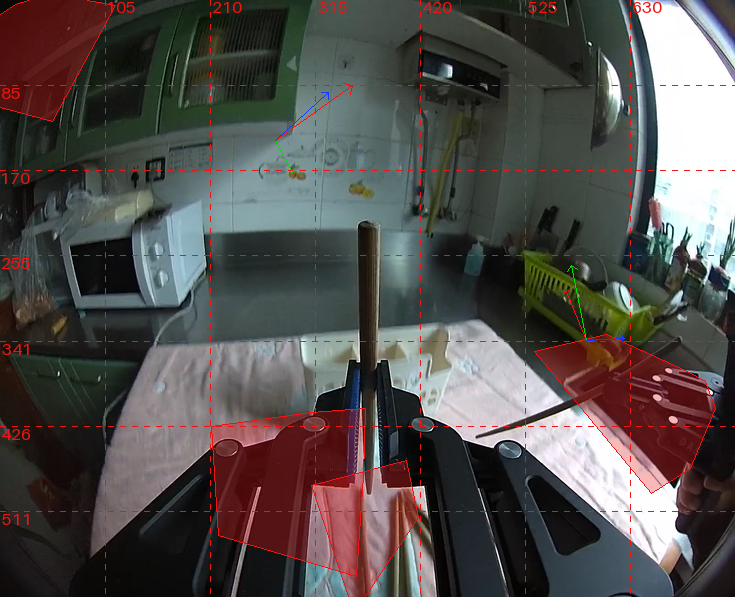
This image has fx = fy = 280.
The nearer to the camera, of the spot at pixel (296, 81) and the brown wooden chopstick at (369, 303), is the brown wooden chopstick at (369, 303).
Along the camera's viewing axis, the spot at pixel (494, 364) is 55cm out.
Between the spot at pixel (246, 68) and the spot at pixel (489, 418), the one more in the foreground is the spot at pixel (489, 418).
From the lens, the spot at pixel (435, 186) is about 108cm away.
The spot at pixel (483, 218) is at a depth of 111cm.
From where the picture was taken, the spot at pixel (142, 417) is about 31cm away.
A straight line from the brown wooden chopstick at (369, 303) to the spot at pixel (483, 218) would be 117cm long.
